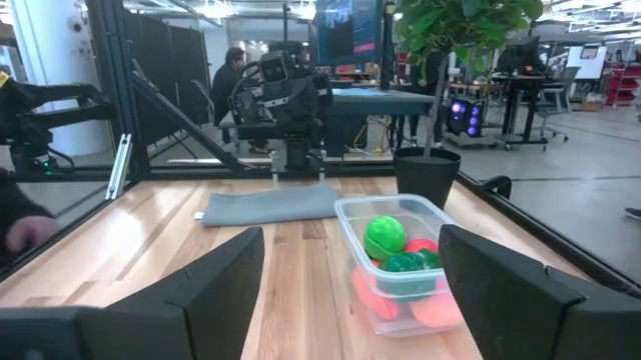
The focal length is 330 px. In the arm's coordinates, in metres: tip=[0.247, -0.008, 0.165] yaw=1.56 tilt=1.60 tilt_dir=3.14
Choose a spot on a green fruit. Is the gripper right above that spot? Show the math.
Green fruit: pixel (386, 234)
Going straight down, the gripper lands: below the picture
Gap right in the picture ≈ 0.066 m
Gap up in the picture ≈ 0.225 m
Picture right, in the arm's axes = (cos(yaw), sin(yaw)) = (cos(1.56), sin(1.56)) = (0.011, 1.000)
Picture up, in the arm's axes = (-sin(yaw), cos(yaw)) = (-1.000, 0.011)
Move = gap right × picture right + gap up × picture up = 0.066 × (0.011, 1.000) + 0.225 × (-1.000, 0.011) = (-0.224, 0.068) m
Target = tip + move = (0.247, -0.008) + (-0.224, 0.068) = (0.023, 0.060) m
Distance to move = √((-0.224)² + 0.068²) = 0.234 m
Lined up (within 0.02 m)? 0.234 ≥ 0.02, so no
